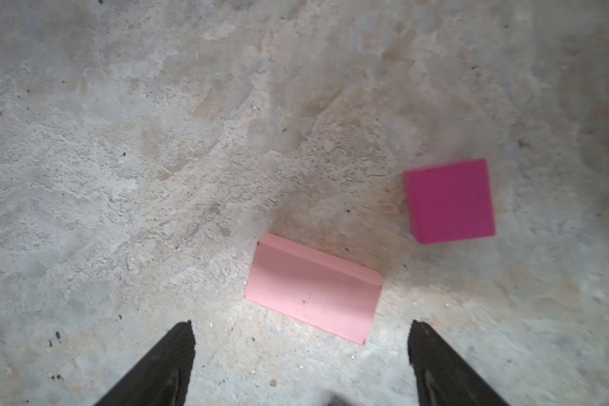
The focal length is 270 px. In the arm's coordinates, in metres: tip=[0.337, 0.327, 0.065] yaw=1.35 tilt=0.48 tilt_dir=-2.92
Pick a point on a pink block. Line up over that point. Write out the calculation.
Pink block: pixel (313, 287)
Going straight down, the gripper lands at: (312, 297)
Offset right in the picture ≈ 0.001 m
Offset up in the picture ≈ 0.004 m
Picture right, in the arm's axes = (cos(yaw), sin(yaw)) = (cos(1.35), sin(1.35)) = (0.219, 0.976)
Picture up, in the arm's axes = (-sin(yaw), cos(yaw)) = (-0.976, 0.219)
Move = offset right × picture right + offset up × picture up = 0.001 × (0.219, 0.976) + 0.004 × (-0.976, 0.219) = (-0.004, 0.002) m
New position = tip + move = (0.337, 0.327) + (-0.004, 0.002) = (0.333, 0.329) m
Length of the move = √((-0.004)² + 0.002²) = 0.004 m
Already lined up (within 0.02 m)? 0.004 < 0.02, so yes
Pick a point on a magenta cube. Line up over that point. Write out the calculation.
Magenta cube: pixel (449, 199)
Going straight down, the gripper lands at: (312, 297)
Offset right in the picture ≈ 0.057 m
Offset up in the picture ≈ 0.044 m
Picture right, in the arm's axes = (cos(yaw), sin(yaw)) = (cos(1.35), sin(1.35)) = (0.219, 0.976)
Picture up, in the arm's axes = (-sin(yaw), cos(yaw)) = (-0.976, 0.219)
Move = offset right × picture right + offset up × picture up = 0.057 × (0.219, 0.976) + 0.044 × (-0.976, 0.219) = (-0.030, 0.065) m
New position = tip + move = (0.337, 0.327) + (-0.030, 0.065) = (0.307, 0.392) m
Length of the move = √((-0.030)² + 0.065²) = 0.072 m
Already lined up (within 0.02 m)? 0.072 ≥ 0.02, so no
